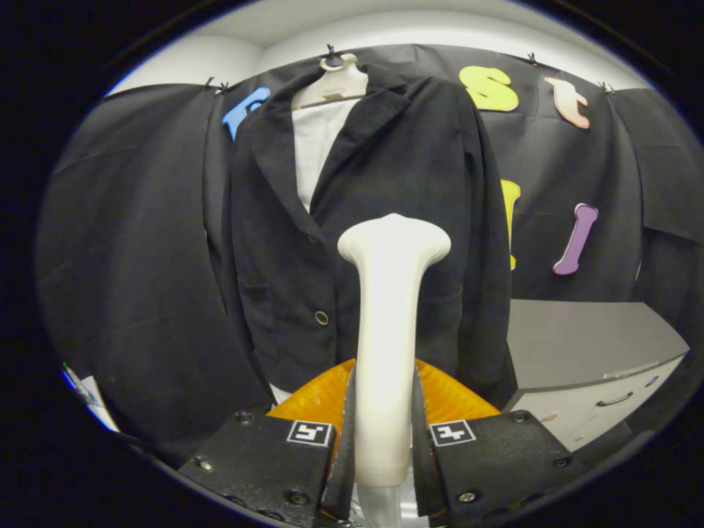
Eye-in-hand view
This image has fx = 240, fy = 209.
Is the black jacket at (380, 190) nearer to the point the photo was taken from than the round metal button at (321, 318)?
Yes
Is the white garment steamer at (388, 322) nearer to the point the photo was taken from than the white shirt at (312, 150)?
Yes
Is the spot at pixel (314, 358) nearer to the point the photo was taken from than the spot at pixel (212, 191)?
Yes
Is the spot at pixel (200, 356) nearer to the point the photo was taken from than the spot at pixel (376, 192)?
No
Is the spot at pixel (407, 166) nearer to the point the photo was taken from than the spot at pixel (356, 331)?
Yes
